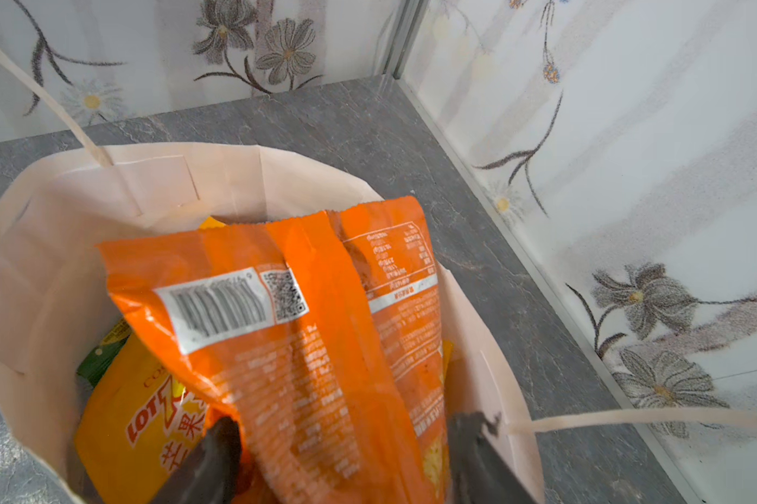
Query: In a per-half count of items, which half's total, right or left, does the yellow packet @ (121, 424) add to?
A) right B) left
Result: B)
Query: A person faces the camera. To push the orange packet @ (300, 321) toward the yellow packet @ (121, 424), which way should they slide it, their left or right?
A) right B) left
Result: A)
